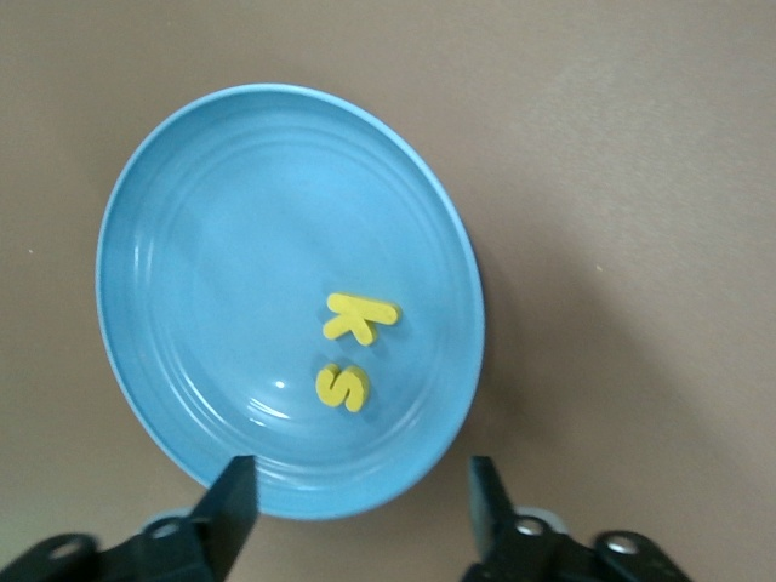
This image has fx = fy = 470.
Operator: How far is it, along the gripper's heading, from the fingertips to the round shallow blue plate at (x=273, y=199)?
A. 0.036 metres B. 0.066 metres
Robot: B. 0.066 metres
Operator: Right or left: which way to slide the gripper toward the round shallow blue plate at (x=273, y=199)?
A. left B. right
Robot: A. left
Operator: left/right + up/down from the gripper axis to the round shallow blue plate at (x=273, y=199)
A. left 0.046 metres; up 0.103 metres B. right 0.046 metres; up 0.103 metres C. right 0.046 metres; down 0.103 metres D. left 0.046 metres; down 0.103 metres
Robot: A. left 0.046 metres; up 0.103 metres
